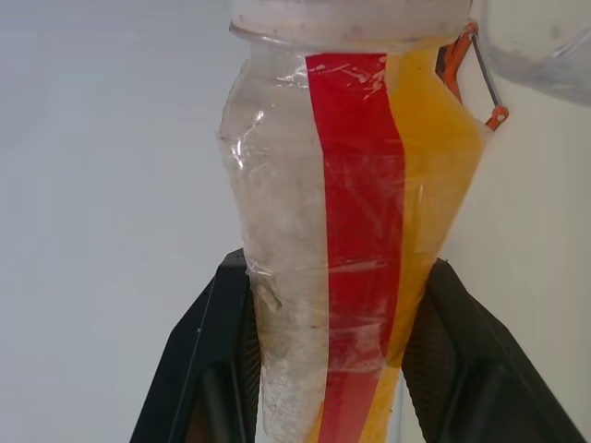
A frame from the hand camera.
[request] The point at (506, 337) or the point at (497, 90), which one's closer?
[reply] Should be the point at (506, 337).
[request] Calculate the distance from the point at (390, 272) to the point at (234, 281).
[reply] The distance is about 2.9 cm.
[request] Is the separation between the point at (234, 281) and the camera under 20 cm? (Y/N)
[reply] Y.
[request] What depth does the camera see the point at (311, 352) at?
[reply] It's 7.5 cm away.
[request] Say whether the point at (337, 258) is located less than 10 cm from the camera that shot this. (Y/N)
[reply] Y.
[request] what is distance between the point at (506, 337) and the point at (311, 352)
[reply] It's about 3.6 cm.
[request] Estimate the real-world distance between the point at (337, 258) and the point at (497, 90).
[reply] Roughly 43.4 cm.
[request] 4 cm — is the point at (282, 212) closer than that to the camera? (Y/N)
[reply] N.
